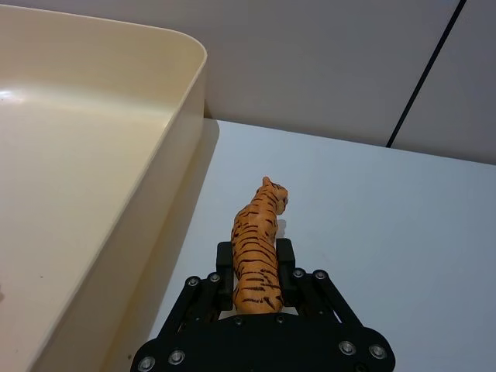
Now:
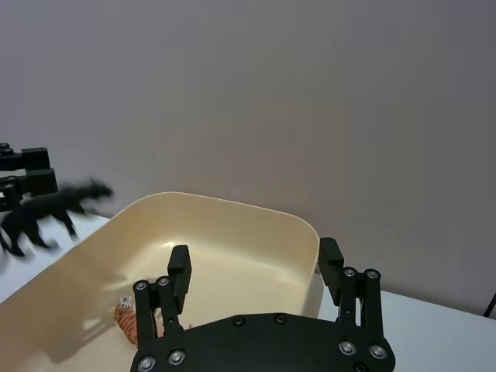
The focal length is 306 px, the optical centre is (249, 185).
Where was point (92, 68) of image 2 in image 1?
out of view
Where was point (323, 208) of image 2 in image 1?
[214, 15]
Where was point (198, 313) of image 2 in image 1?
[53, 168]
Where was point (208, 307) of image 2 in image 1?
[68, 160]
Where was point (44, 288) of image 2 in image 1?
out of view
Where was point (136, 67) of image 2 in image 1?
out of view
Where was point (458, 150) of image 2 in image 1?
out of view
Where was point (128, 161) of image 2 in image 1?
out of view
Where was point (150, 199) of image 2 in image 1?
out of view
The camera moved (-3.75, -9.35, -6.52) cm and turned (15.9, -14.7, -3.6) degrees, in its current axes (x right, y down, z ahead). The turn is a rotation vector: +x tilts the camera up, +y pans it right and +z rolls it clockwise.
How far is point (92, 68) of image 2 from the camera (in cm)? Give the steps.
Match in image 1: out of view, so can't triangulate
Depth by eye ≈ 37.1 cm
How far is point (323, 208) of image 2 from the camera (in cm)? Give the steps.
Match in image 1: (214, 15)
Lens distortion: small
With the camera's turn undone = (214, 15) rotated by (-15.9, 14.7, 3.6) degrees = (300, 114)
Disparity in y = 114 − 208 = -94 px
Pixels from centre = 114 − 185 = -71 px
Depth = (focal length × move down − pixels from centre × move ahead) ÷ disparity = (306 × (-9.35) − (-71) × (-6.52)) ÷ (-94) = (-2861.1 − 462.92) ÷ (-94) = -3324.02 ÷ (-94) = 35.4 cm
